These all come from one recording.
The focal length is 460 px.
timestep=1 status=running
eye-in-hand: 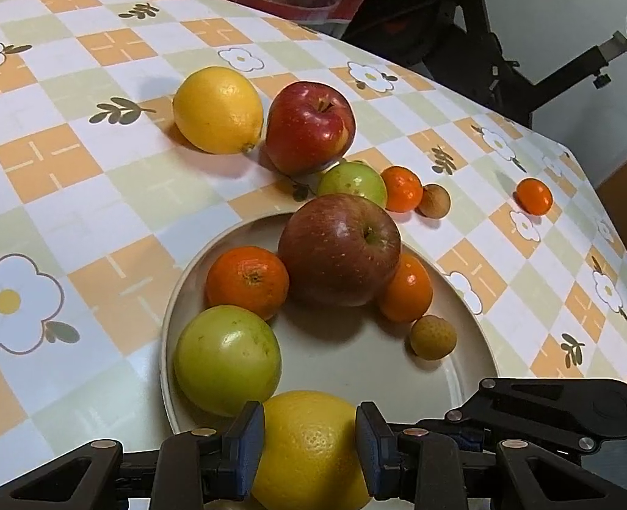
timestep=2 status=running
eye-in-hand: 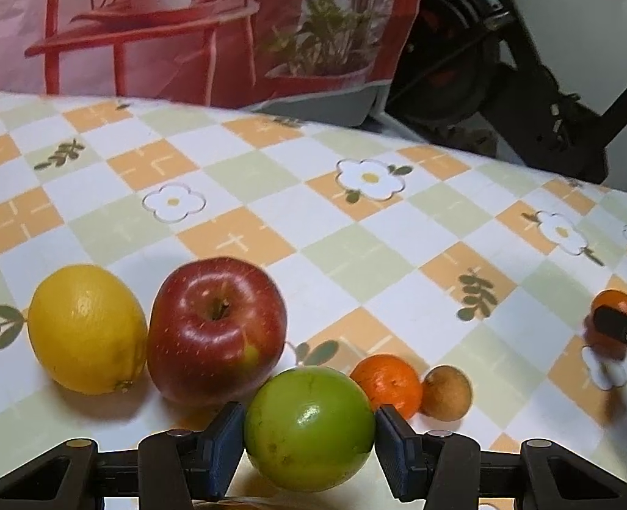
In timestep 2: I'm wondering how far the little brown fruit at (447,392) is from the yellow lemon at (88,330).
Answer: 17 cm
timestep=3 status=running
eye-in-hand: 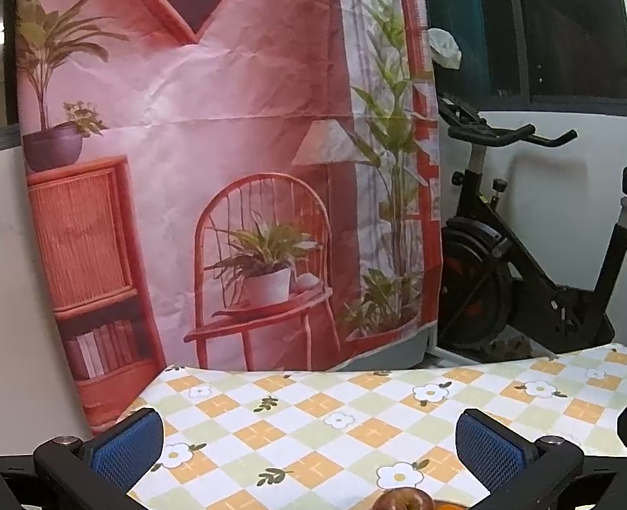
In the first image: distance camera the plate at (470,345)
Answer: 27 cm
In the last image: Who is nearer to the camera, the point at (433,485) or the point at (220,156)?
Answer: the point at (433,485)
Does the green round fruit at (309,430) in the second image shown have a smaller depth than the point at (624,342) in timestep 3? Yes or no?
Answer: yes
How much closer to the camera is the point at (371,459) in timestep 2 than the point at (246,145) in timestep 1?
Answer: 8 cm
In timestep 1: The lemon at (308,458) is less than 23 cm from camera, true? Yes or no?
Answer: yes
